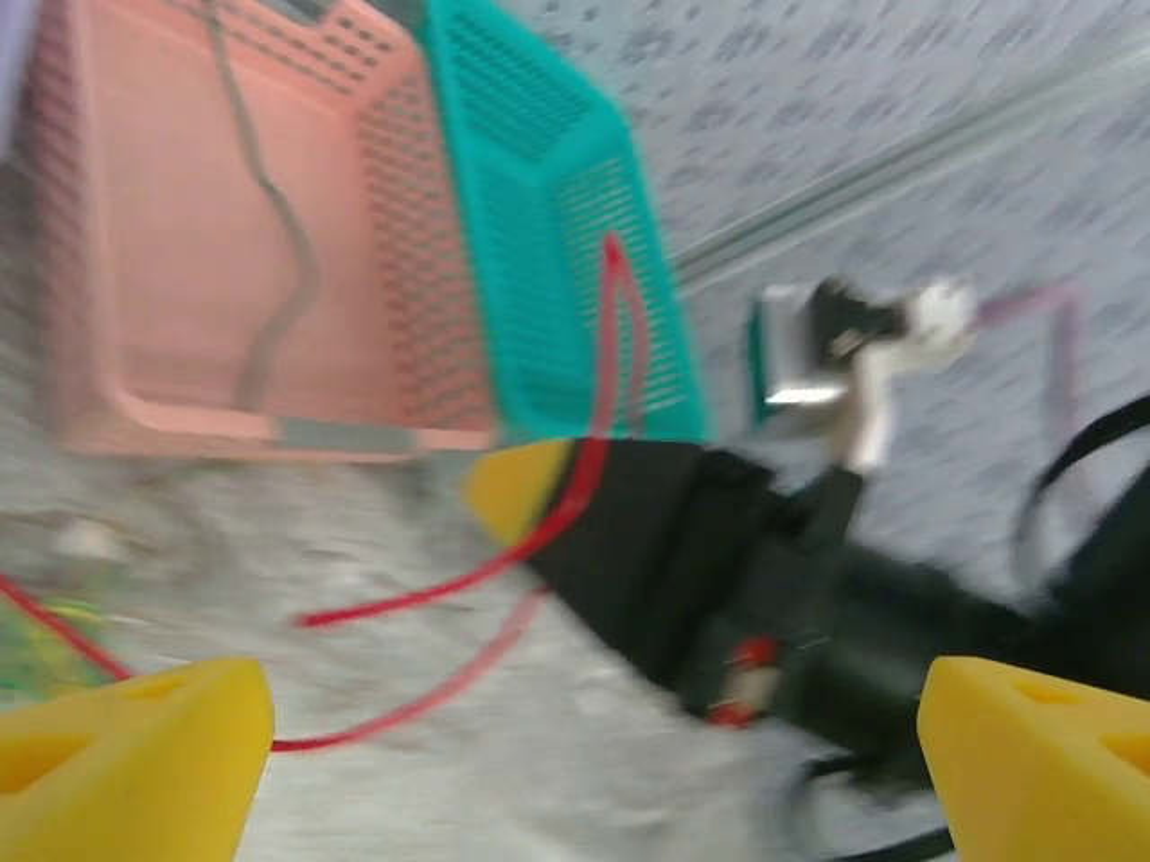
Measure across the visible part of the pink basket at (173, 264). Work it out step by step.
True span ≈ 21.6 cm
Edge pixels: (45, 242), (455, 213)
Span in pixels = sqrt((455 - 45)^2 + (242 - 213)^2) = 411 px
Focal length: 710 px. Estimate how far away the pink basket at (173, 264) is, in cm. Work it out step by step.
Depth = focal length * true span / span in pixels = 710 * 21.6 / 411 = 37.3 cm
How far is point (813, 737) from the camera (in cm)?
17.2
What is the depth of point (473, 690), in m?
0.453
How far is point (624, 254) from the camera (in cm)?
65.6
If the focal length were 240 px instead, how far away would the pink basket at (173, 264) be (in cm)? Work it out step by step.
Depth = focal length * true span / span in pixels = 240 * 21.6 / 411 = 12.6 cm
